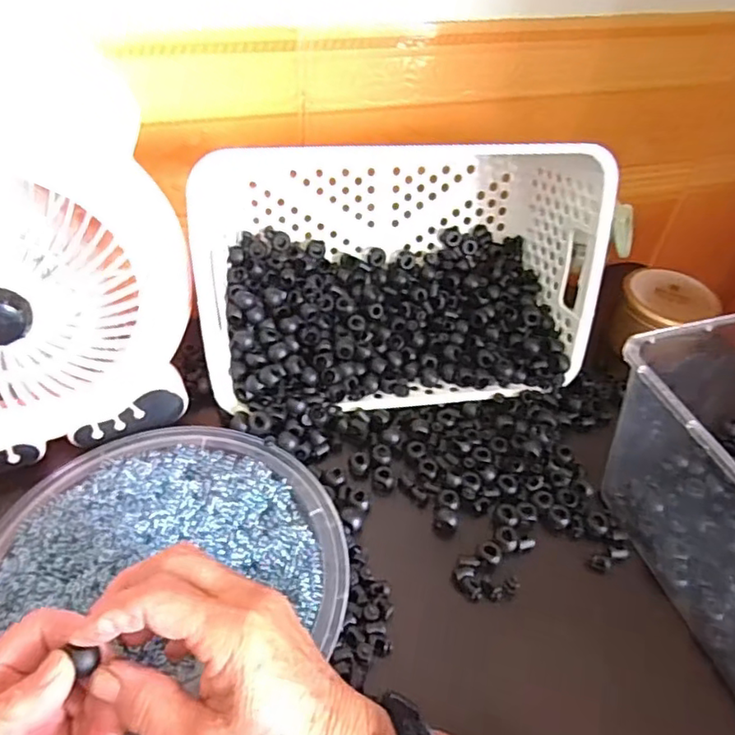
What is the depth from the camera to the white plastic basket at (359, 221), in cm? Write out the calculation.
Edges: (194, 278), (604, 269)
Real size across the line of sight ≈ 34.8 cm
Size in pixels = √((604 - 194)² + (278 - 269)²) = 410 px
Focal length ≈ 590 px
Depth = focal length × real size / size in pixels = 590 × 34.8 / 410 = 50.1 cm
